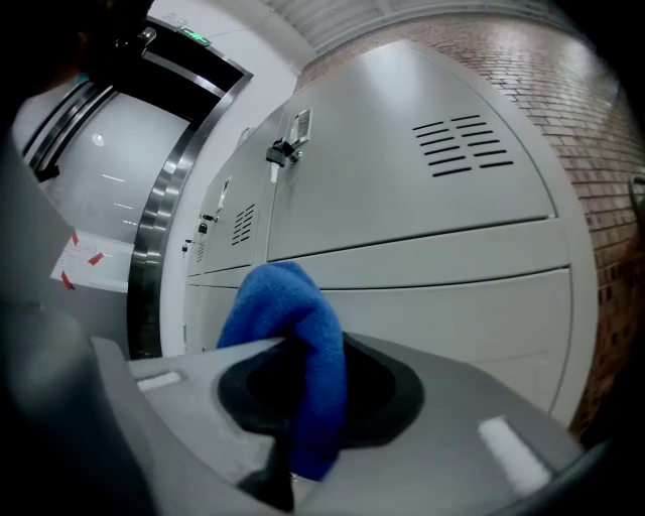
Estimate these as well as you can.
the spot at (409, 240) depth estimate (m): 0.094
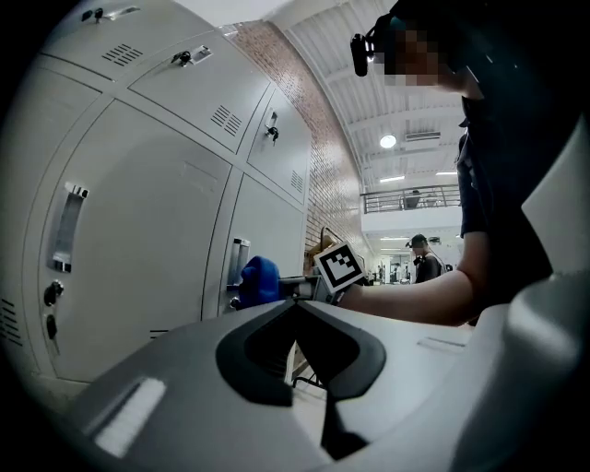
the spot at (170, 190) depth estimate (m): 0.165
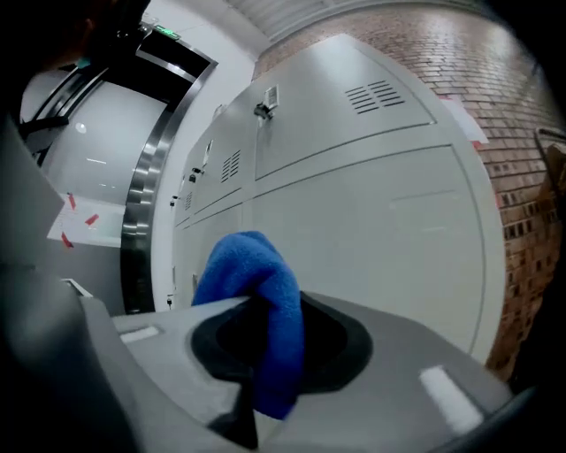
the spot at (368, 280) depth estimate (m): 0.105
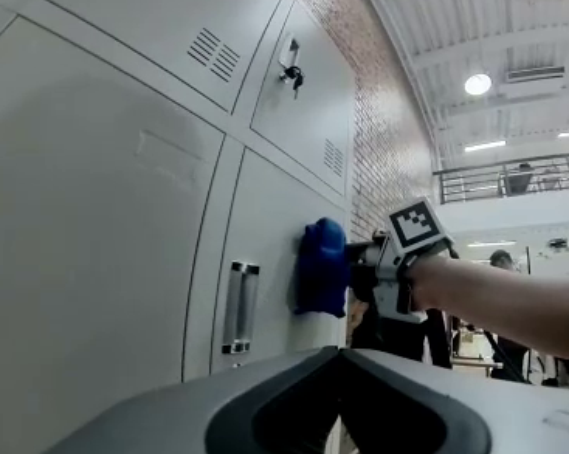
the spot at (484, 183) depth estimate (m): 3.801
